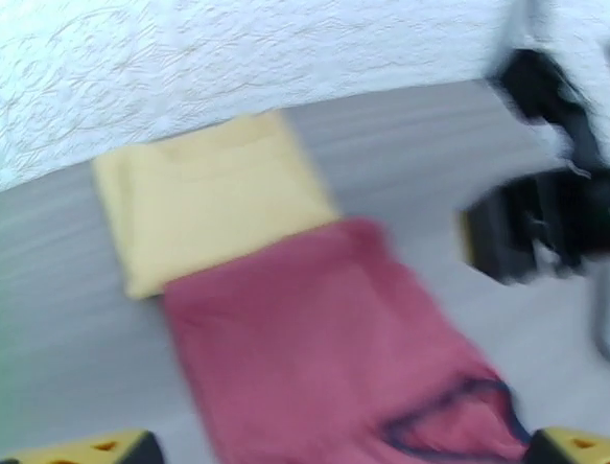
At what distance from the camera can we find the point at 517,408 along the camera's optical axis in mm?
380

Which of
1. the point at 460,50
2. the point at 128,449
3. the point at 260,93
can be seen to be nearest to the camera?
the point at 128,449

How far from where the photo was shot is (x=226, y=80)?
0.57 metres

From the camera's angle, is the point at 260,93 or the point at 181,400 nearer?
the point at 181,400

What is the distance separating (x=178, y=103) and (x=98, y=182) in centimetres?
15.0

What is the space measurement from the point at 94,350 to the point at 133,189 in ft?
0.61

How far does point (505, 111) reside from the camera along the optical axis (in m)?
0.74

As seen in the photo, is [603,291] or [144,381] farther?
[603,291]

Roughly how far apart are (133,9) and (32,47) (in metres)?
0.13

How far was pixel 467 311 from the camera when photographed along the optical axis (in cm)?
45.4

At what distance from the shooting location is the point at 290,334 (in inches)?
16.01

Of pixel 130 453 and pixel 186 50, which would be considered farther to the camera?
pixel 186 50

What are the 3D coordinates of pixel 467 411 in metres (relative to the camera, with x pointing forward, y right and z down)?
(0.376, 0.156, 0.172)

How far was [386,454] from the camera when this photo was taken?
1.136 ft

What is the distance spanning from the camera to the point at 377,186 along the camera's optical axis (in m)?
0.56

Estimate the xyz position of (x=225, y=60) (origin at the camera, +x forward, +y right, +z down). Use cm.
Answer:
(54.3, -10.7, -22.8)

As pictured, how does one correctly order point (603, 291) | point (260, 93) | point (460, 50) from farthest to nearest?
1. point (460, 50)
2. point (260, 93)
3. point (603, 291)

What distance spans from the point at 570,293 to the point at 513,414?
0.683 feet

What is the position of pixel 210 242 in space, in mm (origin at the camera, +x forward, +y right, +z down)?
(435, -95, 10)

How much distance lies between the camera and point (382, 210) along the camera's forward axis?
21.01 inches

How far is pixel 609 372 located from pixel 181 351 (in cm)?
49.2

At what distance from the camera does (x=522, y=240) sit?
0.24 m

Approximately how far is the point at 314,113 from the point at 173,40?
246 millimetres
